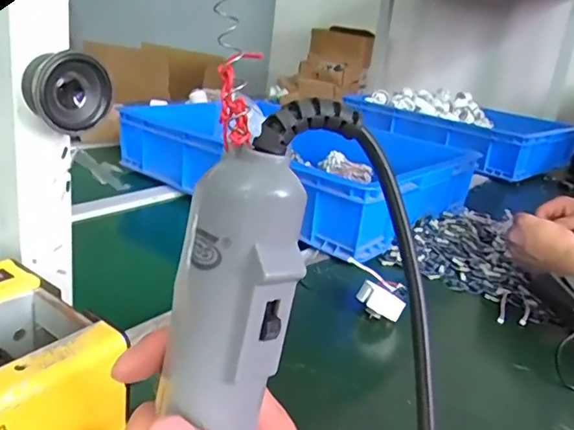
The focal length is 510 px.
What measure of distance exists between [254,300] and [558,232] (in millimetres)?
665

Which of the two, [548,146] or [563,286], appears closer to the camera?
[563,286]

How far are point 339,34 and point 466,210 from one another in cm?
144.9

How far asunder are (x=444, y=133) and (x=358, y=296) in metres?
0.884

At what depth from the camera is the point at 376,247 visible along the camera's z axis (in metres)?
0.766

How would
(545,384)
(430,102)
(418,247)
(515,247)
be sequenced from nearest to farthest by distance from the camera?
1. (545,384)
2. (515,247)
3. (418,247)
4. (430,102)

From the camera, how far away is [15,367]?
9.90 inches

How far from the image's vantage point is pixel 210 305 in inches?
6.14

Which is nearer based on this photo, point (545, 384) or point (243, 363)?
point (243, 363)

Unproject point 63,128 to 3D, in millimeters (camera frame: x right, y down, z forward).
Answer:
(-146, -56, 335)

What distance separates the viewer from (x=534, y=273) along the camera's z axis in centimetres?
71.0

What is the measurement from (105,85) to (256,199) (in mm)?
246

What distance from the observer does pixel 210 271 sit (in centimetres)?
15.3

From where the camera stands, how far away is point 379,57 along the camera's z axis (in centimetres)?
211.9

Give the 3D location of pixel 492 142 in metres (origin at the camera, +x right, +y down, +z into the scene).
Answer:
(0.512, -0.182, 1.284)

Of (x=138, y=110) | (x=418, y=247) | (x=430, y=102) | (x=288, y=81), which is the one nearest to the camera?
(x=418, y=247)

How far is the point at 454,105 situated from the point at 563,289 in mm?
1186

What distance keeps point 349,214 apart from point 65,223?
16.22 inches

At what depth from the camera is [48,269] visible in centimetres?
39.4

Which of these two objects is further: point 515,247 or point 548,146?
point 548,146

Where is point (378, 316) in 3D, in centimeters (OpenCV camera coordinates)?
(10.7, 11.9, 60.5)

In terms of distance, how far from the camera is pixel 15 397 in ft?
0.779

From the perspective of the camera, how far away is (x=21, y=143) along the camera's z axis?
34.7 cm
